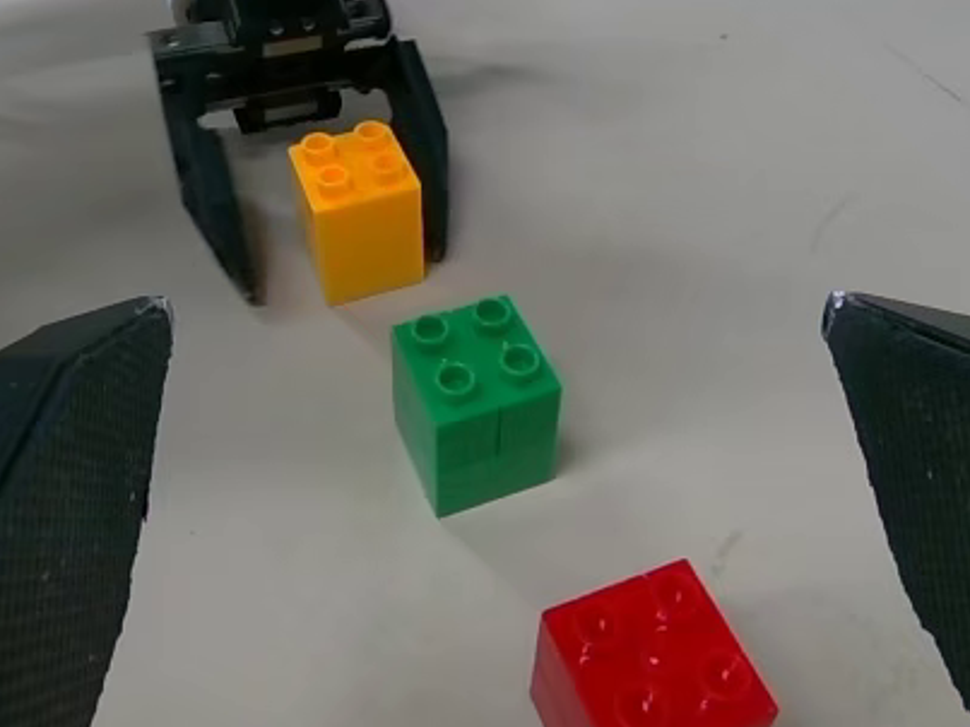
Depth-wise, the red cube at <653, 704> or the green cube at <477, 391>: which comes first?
red cube

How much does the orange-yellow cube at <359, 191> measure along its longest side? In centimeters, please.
4.6

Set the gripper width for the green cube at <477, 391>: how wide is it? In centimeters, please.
3.9

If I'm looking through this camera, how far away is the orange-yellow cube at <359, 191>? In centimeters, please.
25.8

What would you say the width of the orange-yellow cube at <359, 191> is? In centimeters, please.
3.3

